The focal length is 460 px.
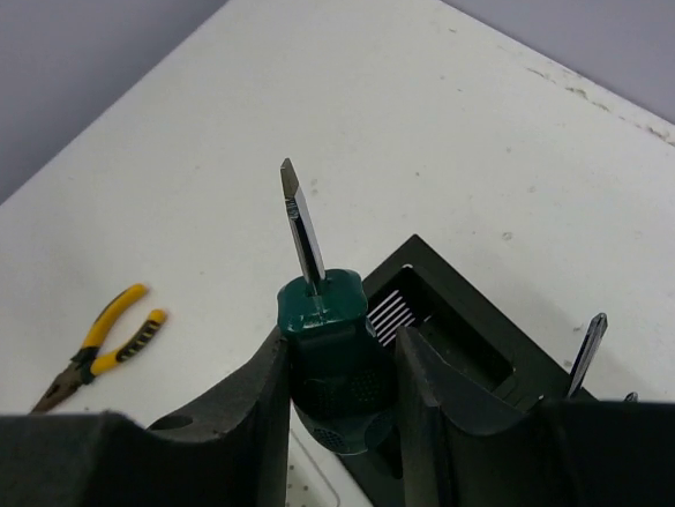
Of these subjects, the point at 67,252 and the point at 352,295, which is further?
the point at 67,252

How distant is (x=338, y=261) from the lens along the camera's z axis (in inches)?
15.66

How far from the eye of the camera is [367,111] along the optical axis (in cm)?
45.1

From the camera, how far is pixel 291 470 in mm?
221

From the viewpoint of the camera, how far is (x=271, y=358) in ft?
0.366

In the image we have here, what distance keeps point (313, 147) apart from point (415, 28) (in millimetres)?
169

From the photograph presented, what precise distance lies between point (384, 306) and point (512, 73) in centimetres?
29.0

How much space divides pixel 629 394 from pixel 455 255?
156 millimetres

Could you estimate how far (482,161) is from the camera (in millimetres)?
395

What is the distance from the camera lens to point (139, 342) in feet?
1.356

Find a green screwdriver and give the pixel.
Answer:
(328, 332)

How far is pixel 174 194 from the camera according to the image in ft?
1.585

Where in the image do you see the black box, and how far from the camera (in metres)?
(437,291), 0.230 metres

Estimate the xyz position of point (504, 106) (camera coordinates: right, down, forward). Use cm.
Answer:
(15.2, -13.3, 40.9)

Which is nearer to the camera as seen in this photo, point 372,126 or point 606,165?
point 606,165

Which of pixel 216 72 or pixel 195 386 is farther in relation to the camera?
pixel 216 72

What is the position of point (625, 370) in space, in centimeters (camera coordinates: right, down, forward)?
(20.0, 8.1, 30.3)

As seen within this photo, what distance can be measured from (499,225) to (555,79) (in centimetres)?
15.3

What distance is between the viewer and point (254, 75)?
51.6 centimetres
